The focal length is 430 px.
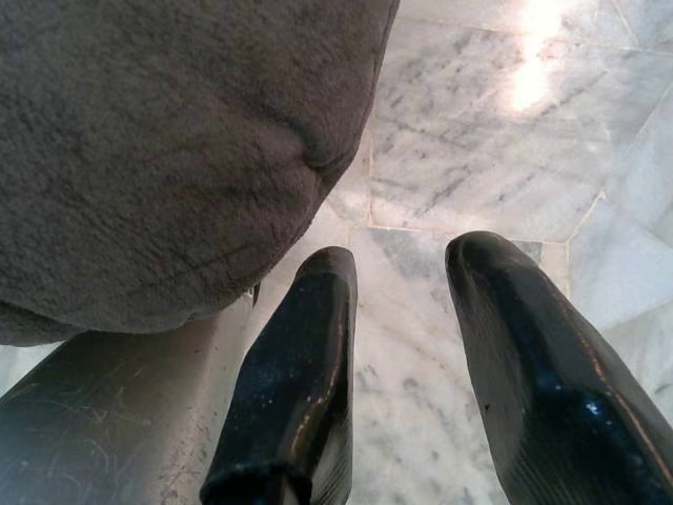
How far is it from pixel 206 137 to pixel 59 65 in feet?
0.074

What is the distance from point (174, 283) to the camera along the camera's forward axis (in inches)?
3.19

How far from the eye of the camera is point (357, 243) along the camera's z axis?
2.051ft

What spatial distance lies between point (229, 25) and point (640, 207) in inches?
31.09

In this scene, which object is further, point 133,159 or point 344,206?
point 344,206

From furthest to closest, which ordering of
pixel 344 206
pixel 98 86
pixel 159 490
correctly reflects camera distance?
pixel 344 206, pixel 159 490, pixel 98 86

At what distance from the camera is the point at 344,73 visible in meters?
0.080

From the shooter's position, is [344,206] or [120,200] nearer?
[120,200]

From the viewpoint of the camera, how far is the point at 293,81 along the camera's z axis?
74 millimetres

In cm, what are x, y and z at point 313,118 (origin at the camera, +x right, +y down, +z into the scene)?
(-0.4, -2.4, 7.9)

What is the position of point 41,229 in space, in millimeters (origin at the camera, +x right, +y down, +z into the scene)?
(-47, -3, 68)

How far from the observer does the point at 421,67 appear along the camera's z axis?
0.624m

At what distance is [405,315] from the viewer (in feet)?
2.087

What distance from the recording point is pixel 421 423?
64.8 centimetres

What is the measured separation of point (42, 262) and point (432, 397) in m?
0.647

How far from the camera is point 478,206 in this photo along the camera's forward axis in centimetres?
64.3

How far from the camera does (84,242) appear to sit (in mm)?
70

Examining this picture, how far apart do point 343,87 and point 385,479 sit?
695 mm

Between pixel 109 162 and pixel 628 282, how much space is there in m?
0.795

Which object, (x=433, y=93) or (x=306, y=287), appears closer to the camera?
(x=306, y=287)

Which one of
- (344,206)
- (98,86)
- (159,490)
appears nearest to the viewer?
(98,86)

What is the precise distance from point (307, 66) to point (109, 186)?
39 millimetres

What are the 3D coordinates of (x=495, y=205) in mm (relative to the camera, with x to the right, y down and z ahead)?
(244, -61, 646)
